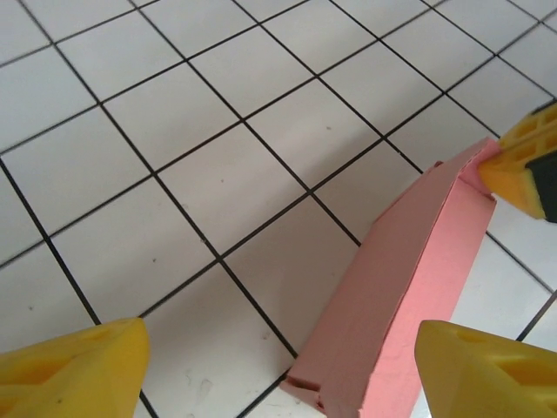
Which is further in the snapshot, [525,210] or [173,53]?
[173,53]

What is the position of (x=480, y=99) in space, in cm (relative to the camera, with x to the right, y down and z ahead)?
(22.3, -12.2, 37.4)

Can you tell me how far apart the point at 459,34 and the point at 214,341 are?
17.39 inches

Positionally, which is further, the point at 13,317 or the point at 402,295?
the point at 13,317

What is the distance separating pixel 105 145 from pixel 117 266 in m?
0.117

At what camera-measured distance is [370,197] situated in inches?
12.36

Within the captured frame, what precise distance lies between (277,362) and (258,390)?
23 mm

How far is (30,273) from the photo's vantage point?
0.871 ft

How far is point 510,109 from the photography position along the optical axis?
37.1cm

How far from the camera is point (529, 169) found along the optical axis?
0.510 ft

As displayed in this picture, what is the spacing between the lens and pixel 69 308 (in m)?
0.257

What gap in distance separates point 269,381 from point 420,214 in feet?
0.519

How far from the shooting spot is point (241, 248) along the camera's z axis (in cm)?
28.6

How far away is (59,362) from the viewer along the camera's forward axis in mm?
71

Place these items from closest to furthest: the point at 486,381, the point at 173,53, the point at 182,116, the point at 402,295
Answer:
the point at 486,381 < the point at 402,295 < the point at 182,116 < the point at 173,53

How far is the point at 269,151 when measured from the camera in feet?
1.072

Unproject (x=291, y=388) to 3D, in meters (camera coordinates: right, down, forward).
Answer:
(0.010, 0.117, 0.226)
